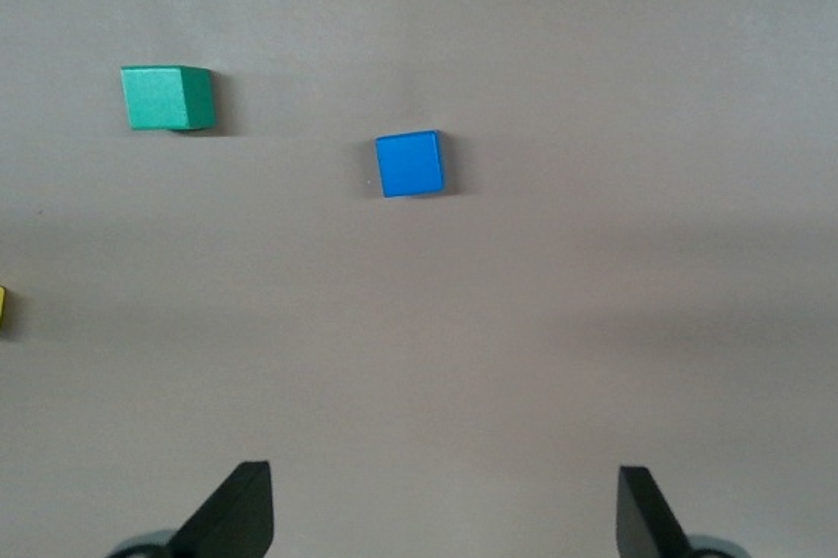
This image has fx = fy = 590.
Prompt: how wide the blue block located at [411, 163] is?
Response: Best guess: 52mm.

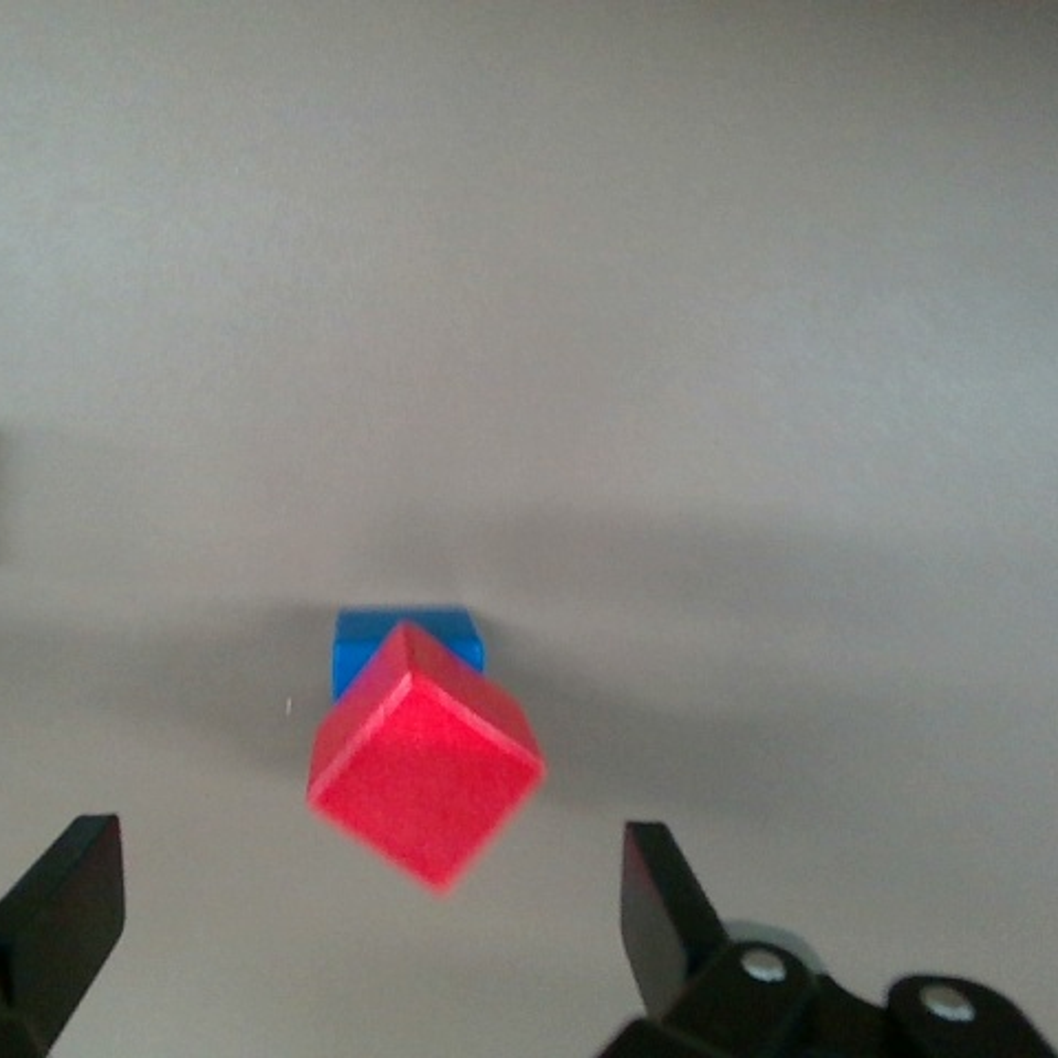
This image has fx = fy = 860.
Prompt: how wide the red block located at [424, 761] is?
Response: Best guess: 60mm.

